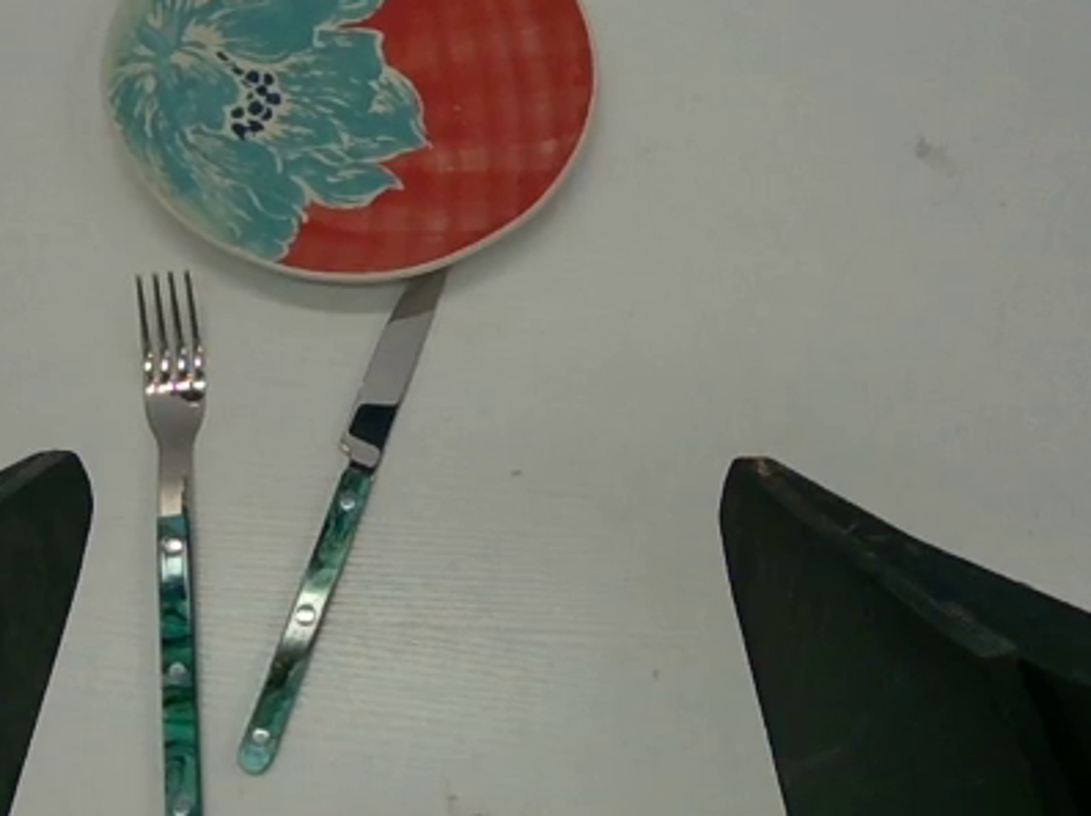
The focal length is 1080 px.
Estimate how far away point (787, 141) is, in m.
0.490
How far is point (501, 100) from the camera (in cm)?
47.8
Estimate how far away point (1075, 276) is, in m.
0.469
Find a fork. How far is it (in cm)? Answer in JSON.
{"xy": [177, 353], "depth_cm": 44.1}
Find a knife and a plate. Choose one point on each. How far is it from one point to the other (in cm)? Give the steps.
Knife: pixel (405, 336), depth ≈ 44.8 cm
Plate: pixel (350, 78), depth ≈ 48.3 cm
Difference across the image ≈ 12.0 cm
Depth difference = 48.3 - 44.8 = 3.5 cm
Total distance = √(difference across the image² + depth difference²) = √(12.0² + 3.5²) = 12.5 cm
